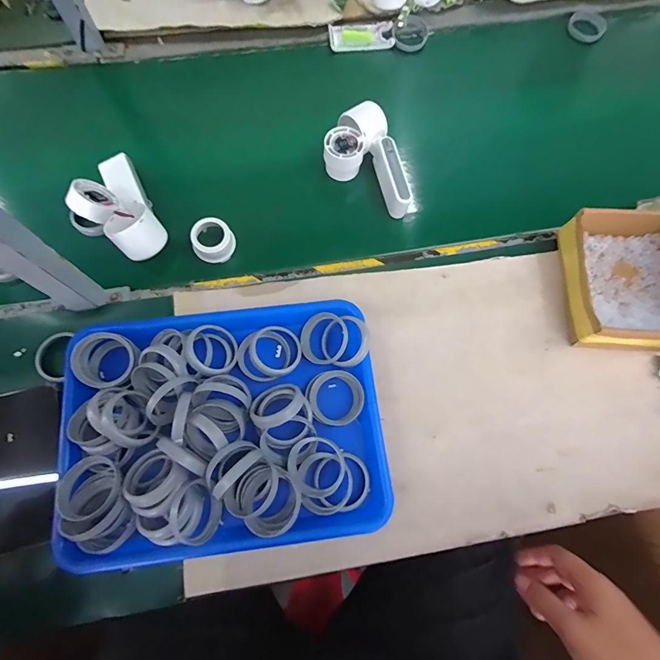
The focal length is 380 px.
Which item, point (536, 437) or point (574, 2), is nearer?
point (536, 437)

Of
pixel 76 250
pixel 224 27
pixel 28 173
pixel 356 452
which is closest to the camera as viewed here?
pixel 356 452

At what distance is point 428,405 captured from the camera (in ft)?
1.466

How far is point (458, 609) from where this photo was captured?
431 mm

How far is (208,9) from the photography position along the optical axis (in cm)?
65.5

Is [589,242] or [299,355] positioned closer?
[299,355]

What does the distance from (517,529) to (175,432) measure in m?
0.369

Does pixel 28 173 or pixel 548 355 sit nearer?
pixel 548 355

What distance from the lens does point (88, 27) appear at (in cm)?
57.8

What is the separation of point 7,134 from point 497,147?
925 mm

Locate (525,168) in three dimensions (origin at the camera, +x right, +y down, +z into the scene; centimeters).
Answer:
(38.5, -31.9, 75.3)

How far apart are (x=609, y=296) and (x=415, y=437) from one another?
12.37 inches

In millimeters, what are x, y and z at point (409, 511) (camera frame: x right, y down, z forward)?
(86, 196, 412)

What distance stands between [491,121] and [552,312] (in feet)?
1.442

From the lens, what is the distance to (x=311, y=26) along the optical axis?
0.633 metres

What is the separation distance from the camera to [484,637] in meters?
0.421

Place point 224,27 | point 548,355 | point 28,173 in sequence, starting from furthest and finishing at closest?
point 28,173, point 224,27, point 548,355

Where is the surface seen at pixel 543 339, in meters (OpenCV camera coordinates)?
(0.268, 0.012, 0.478)

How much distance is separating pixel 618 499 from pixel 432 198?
61.2 cm

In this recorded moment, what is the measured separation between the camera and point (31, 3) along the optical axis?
65.2 cm

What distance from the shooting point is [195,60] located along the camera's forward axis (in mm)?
635

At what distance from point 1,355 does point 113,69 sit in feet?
1.637

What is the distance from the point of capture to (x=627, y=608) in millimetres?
333
